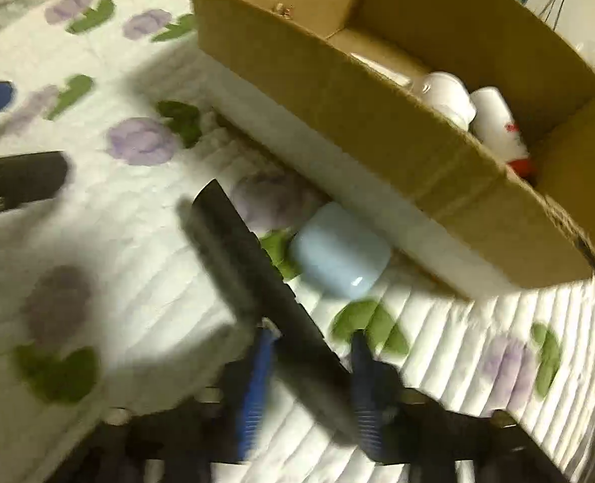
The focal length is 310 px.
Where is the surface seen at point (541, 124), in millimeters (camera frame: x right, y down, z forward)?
(211, -106, 194)

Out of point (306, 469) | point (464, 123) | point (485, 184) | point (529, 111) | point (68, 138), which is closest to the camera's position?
point (485, 184)

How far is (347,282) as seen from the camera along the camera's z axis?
0.155 meters

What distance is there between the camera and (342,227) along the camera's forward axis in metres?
0.164

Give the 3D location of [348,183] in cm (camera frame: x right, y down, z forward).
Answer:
(2.4, -2.8, 14.4)

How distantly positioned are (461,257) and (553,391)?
12.7 centimetres

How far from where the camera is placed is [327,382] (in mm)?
120

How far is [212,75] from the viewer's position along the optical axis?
0.144 m

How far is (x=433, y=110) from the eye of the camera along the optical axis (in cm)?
8.3

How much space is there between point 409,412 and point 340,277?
8.8cm

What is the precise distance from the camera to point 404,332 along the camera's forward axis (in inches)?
6.28

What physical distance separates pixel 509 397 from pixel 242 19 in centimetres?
23.6

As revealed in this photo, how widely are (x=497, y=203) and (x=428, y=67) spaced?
0.686 feet

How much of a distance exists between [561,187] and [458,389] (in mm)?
141

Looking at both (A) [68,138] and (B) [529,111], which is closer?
(A) [68,138]

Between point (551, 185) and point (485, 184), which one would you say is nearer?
point (485, 184)

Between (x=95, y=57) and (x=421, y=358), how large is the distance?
312 mm

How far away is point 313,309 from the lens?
0.156m

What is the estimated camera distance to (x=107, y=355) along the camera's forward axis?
4.38 inches

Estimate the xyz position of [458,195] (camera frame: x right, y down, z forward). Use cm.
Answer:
(5.9, -1.7, 10.2)

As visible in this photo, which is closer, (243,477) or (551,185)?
(243,477)

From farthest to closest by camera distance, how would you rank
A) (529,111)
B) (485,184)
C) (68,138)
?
(529,111), (68,138), (485,184)

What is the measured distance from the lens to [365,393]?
0.087 metres
